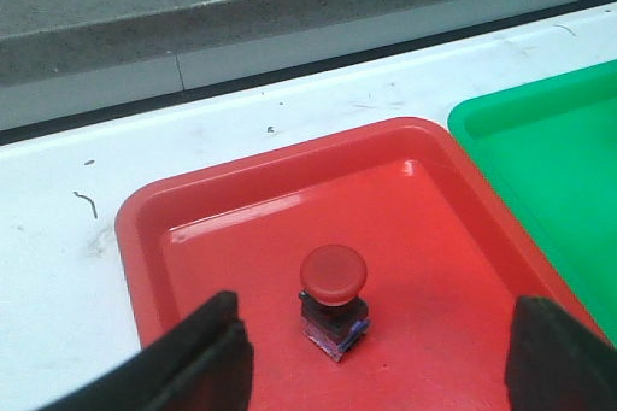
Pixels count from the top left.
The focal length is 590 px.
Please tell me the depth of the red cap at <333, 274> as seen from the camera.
33.3 cm.
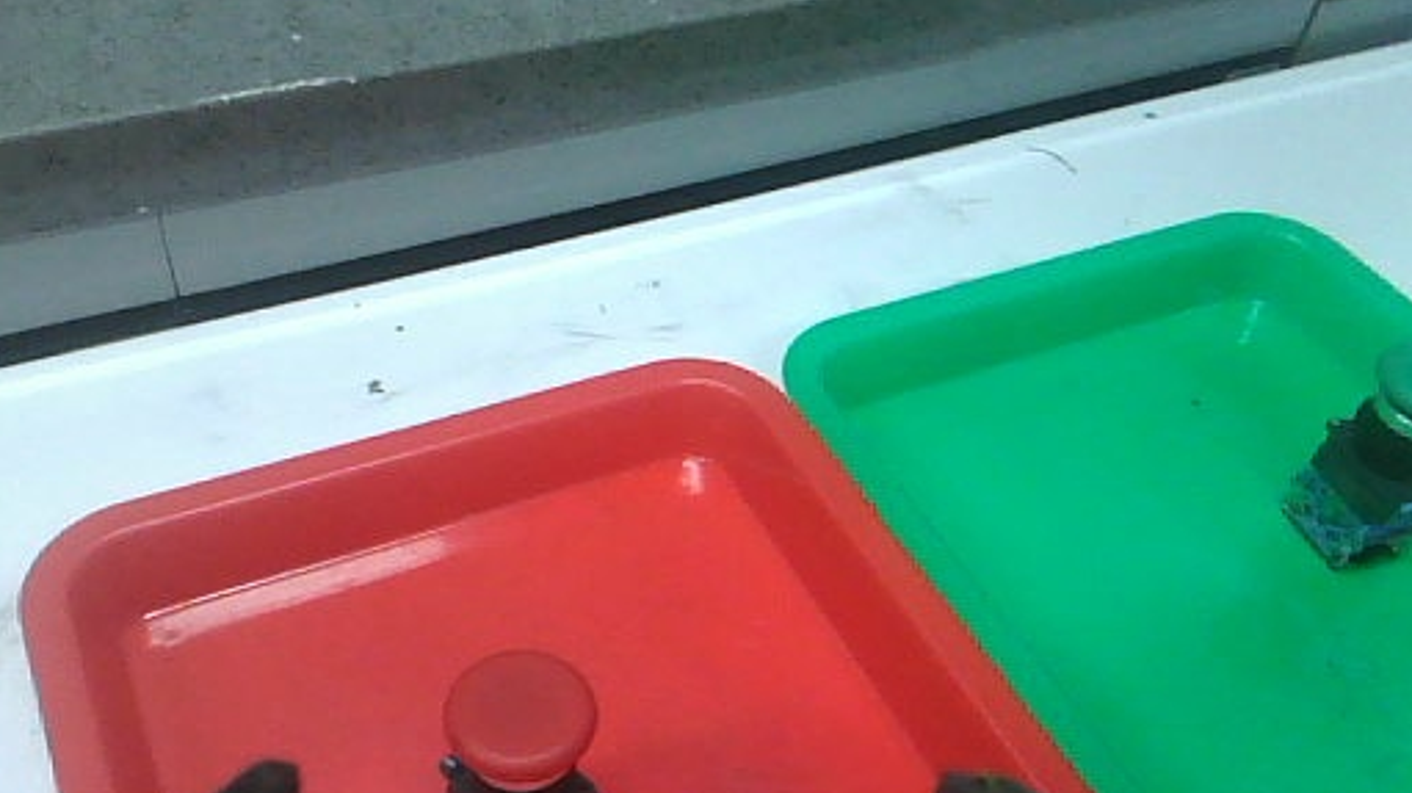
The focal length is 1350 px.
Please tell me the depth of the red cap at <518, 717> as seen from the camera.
33.3 cm.
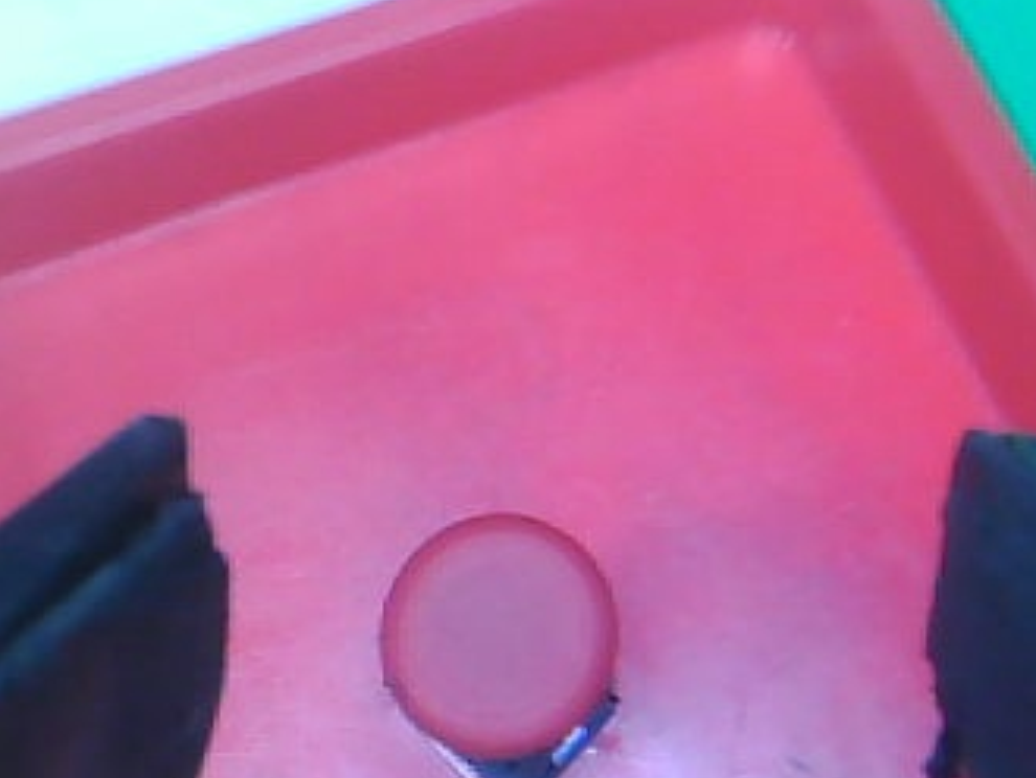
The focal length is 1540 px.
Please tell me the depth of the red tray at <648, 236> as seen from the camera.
36.1 cm.
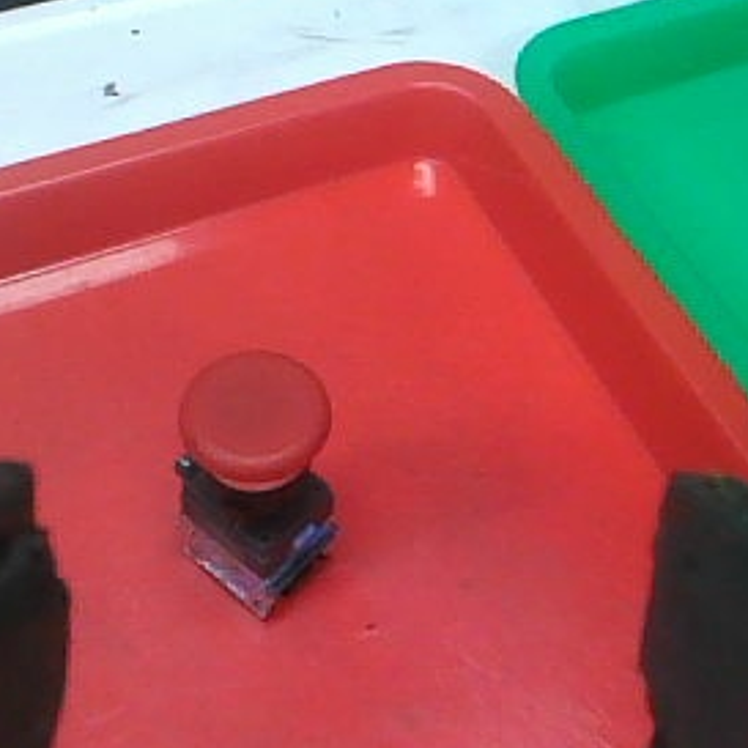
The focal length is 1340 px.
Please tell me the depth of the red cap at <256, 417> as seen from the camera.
33.3 cm.
